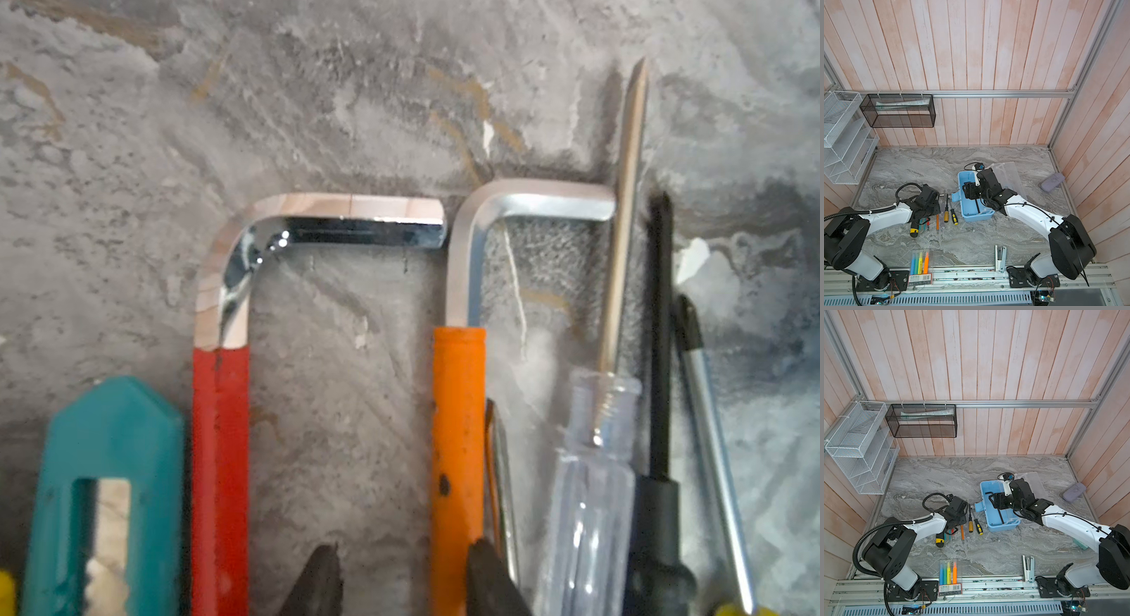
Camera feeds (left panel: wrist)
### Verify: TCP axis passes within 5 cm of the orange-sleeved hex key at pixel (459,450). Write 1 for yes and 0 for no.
1

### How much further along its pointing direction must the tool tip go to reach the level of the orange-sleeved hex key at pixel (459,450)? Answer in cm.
1.4 cm.

